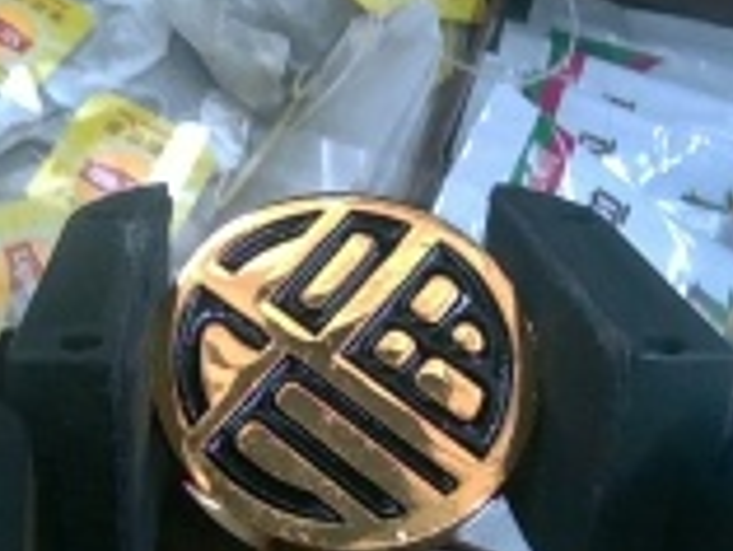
sensor-to-spot at pixel 604,357 distance:
8 cm
foreground pick, the spot at pixel 81,63 vs the spot at pixel 72,352:
the spot at pixel 72,352
farther from camera (the spot at pixel 725,100 vs the spot at pixel 39,249):
the spot at pixel 725,100
the spot at pixel 142,175 camera depth:
18 cm
Euclidean distance the spot at pixel 725,100 to the spot at pixel 142,175:
11 cm
